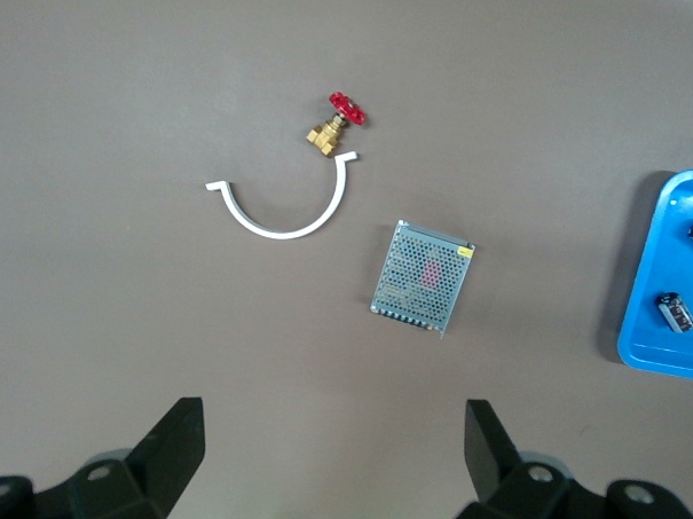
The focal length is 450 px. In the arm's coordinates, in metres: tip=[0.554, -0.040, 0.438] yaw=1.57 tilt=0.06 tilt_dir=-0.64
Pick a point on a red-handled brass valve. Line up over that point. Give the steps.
Red-handled brass valve: pixel (324, 136)
Spot straight below the gripper: (366, 257)
Gap right in the image ≈ -0.049 m
Gap up in the image ≈ 0.157 m
Image right, in the arm's axes = (cos(yaw), sin(yaw)) = (cos(1.57), sin(1.57)) = (0.001, 1.000)
Image up, in the arm's axes = (-sin(yaw), cos(yaw)) = (-1.000, 0.001)
Move = gap right × image right + gap up × image up = -0.049 × (0.001, 1.000) + 0.157 × (-1.000, 0.001) = (-0.157, -0.049) m
Goal = tip + move = (0.554, -0.040) + (-0.157, -0.049) = (0.397, -0.089) m
Distance to move = √((-0.157)² + (-0.049)²) = 0.164 m
Lined up before moving (within 0.02 m)? 0.164 ≥ 0.02, so no
